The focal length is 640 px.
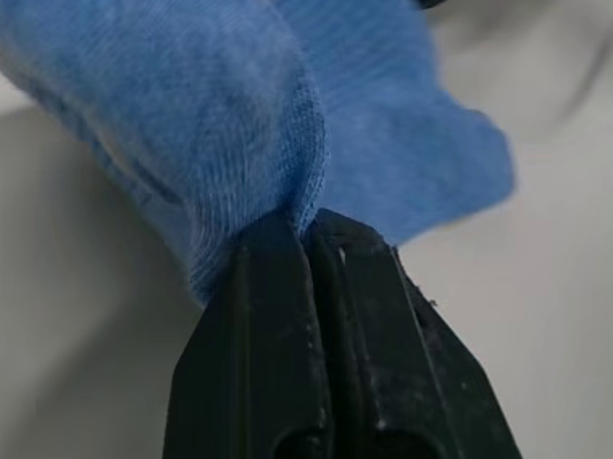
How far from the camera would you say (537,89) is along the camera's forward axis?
0.268 meters

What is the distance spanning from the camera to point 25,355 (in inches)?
4.48

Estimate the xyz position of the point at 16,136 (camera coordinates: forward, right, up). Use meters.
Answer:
(0.135, -0.064, 0.021)

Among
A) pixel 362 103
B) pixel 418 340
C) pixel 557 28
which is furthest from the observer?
pixel 557 28

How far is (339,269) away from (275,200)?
0.060ft

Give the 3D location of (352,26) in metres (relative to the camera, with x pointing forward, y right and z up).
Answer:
(0.175, 0.013, 0.056)

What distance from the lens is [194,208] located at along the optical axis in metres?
0.089

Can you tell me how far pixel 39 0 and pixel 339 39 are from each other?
10.4 cm

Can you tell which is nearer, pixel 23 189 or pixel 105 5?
pixel 105 5

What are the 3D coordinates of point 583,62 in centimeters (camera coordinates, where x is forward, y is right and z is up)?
(30.5, 12.8, 7.9)

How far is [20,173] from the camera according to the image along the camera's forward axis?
0.131 metres

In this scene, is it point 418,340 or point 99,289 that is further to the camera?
point 99,289

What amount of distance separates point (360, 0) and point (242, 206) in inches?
4.25

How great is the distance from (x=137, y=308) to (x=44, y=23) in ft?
0.207

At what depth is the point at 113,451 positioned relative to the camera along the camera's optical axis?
114 mm

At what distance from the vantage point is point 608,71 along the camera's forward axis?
31.4cm

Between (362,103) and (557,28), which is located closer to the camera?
(362,103)

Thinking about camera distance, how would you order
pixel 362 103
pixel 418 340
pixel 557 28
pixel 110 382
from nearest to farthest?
pixel 418 340
pixel 110 382
pixel 362 103
pixel 557 28

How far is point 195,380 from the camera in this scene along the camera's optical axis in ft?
0.209

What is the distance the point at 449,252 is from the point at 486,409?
12.3 cm

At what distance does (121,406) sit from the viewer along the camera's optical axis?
4.66 inches

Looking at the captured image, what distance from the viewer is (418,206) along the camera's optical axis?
17.8cm

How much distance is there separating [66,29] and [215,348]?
51 mm
